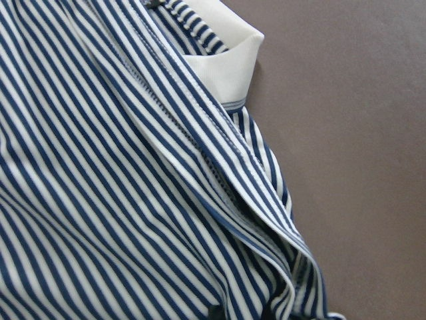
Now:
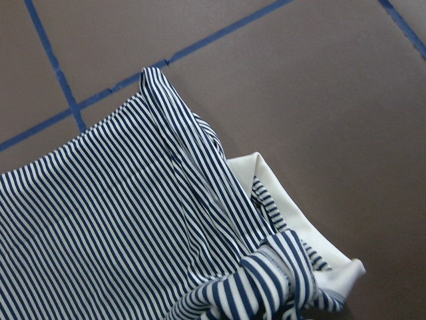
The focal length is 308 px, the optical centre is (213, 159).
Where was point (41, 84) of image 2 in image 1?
out of view
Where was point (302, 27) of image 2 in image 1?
out of view
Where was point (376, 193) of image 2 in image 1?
out of view
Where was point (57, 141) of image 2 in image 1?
out of view
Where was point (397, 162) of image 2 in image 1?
out of view
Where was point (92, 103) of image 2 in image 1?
out of view
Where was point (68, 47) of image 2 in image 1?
out of view
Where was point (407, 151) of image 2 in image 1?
out of view
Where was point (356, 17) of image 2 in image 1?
out of view
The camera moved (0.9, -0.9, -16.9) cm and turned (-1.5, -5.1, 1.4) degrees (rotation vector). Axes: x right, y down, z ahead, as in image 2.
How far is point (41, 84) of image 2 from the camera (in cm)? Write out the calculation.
In image 1: out of view, so can't triangulate
Depth by eye ≈ 39.0 cm
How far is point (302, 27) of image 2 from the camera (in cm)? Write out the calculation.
In image 1: out of view, so can't triangulate
Depth by eye ≈ 37.6 cm
